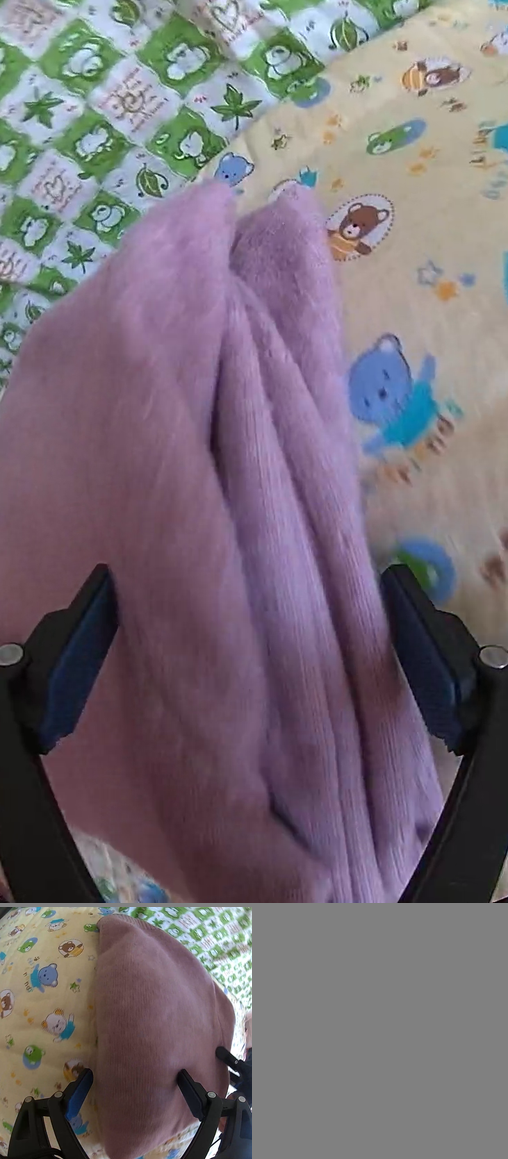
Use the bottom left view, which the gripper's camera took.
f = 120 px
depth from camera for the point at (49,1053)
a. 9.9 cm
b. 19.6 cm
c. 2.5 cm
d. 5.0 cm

a

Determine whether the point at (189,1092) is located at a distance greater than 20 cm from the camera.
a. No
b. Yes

a

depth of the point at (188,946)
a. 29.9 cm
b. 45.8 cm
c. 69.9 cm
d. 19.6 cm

d

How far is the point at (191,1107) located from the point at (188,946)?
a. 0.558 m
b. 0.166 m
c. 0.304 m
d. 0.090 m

c

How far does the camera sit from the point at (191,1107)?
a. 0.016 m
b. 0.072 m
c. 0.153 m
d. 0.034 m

b

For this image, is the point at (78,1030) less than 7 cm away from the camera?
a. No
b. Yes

a

